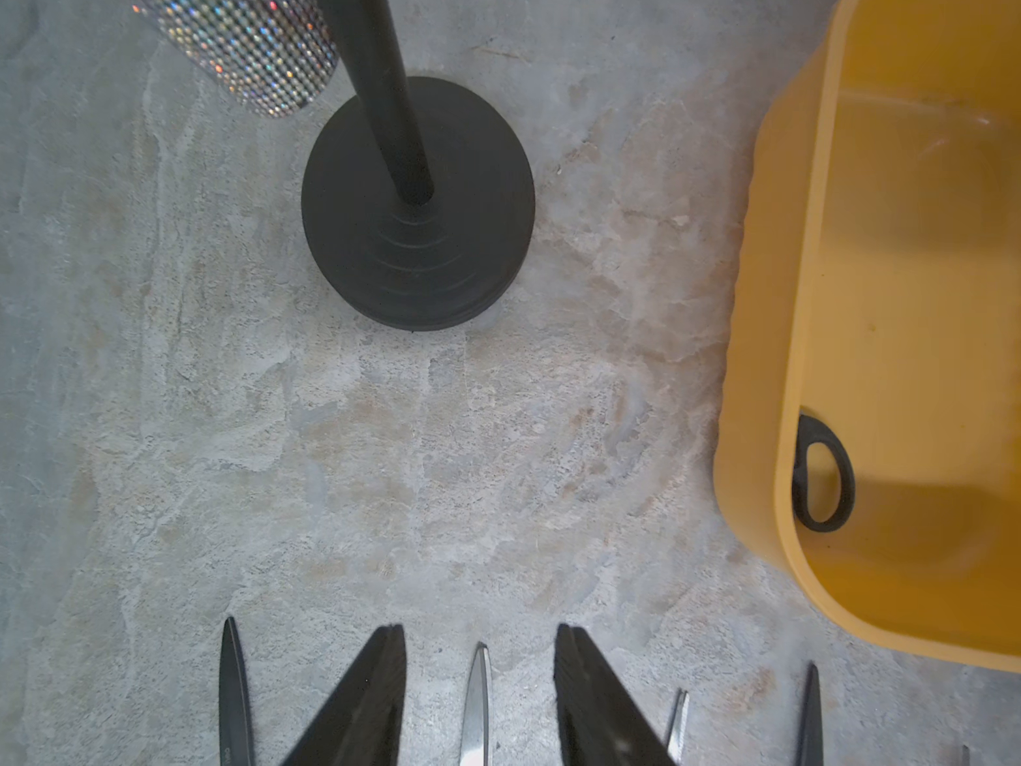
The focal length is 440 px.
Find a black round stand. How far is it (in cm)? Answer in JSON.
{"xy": [419, 188], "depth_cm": 18.0}
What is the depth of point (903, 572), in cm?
20.7
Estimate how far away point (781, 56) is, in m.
0.22
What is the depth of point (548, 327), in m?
0.21
